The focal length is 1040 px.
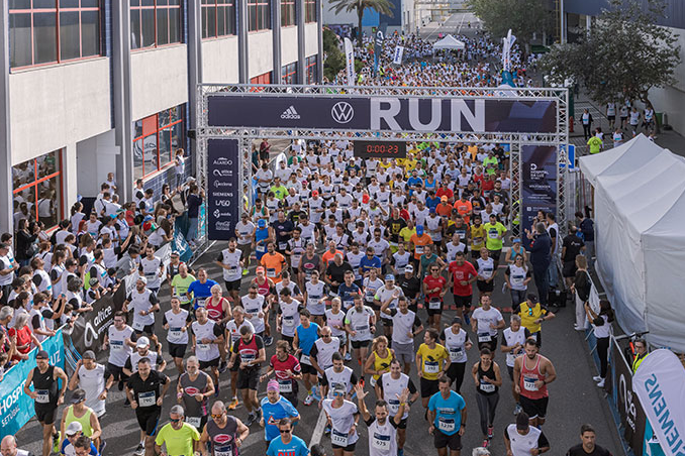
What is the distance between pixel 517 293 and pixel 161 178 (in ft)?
55.6

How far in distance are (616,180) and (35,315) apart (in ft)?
40.3

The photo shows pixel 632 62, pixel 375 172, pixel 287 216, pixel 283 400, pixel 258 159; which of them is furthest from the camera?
pixel 632 62

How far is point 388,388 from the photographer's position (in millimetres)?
12648

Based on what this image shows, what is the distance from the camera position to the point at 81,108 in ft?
84.9

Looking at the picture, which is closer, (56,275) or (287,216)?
(56,275)

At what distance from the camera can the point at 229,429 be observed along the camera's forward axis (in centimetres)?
1107

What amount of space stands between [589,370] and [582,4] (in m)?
68.5

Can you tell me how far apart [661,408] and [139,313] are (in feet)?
29.4

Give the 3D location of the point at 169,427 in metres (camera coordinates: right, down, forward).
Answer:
(-1.87, 2.15, 11.05)

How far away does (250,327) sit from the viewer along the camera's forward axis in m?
14.1

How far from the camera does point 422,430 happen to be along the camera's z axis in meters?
14.4

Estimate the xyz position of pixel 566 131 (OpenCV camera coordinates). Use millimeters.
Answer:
(5334, -2297, 25012)

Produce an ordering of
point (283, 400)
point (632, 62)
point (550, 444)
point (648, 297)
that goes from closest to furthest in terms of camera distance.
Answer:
point (283, 400) < point (550, 444) < point (648, 297) < point (632, 62)

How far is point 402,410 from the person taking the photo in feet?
40.5

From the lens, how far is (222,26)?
41990mm

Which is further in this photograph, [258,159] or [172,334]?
[258,159]

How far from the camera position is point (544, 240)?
20.3m

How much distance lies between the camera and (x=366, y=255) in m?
19.2

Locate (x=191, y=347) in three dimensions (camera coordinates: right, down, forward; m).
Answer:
(-2.60, 2.06, 17.69)

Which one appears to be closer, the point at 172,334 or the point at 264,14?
the point at 172,334

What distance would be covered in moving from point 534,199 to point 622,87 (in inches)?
963

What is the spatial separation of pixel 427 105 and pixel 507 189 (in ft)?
13.7
